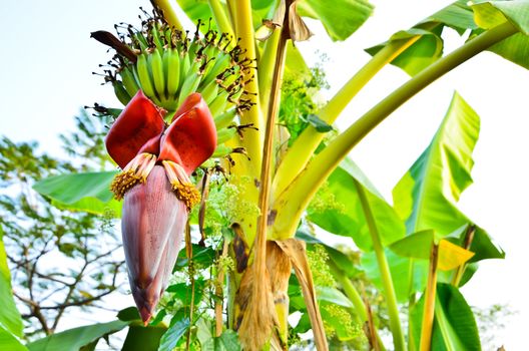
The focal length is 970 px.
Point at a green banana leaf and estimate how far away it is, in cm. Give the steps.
Pixel: (436, 198)
Opposite edges: (402, 300), (466, 103)
Size in the image = sqrt((466 - 402)^2 + (300 - 103)^2) = 207 px
Actual size ≈ 79.3 cm
Depth = focal length * actual size / size in the image = 970 * 79.3 / 207 = 371.6 cm
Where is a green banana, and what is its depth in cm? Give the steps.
Pixel: (172, 71)
Opposite edges: (171, 49), (172, 98)
Size in the image = sqrt((172 - 171)^2 + (98 - 49)^2) = 49 px
Actual size ≈ 9.7 cm
Depth = focal length * actual size / size in the image = 970 * 9.7 / 49 = 192.0 cm
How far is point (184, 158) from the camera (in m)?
1.691
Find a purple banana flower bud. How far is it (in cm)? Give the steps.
Pixel: (151, 238)
Opposite edges: (145, 322), (157, 165)
Size in the image = sqrt((157 - 145)^2 + (322 - 165)^2) = 157 px
Actual size ≈ 25.2 cm
Depth = focal length * actual size / size in the image = 970 * 25.2 / 157 = 155.7 cm
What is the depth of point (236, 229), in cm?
246.2
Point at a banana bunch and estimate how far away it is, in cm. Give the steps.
Pixel: (180, 70)
Opposite edges: (92, 34), (250, 102)
Size in the image = sqrt((250 - 92)^2 + (102 - 34)^2) = 172 px
Actual size ≈ 34.7 cm
Depth = focal length * actual size / size in the image = 970 * 34.7 / 172 = 195.7 cm
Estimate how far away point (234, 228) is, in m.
2.463
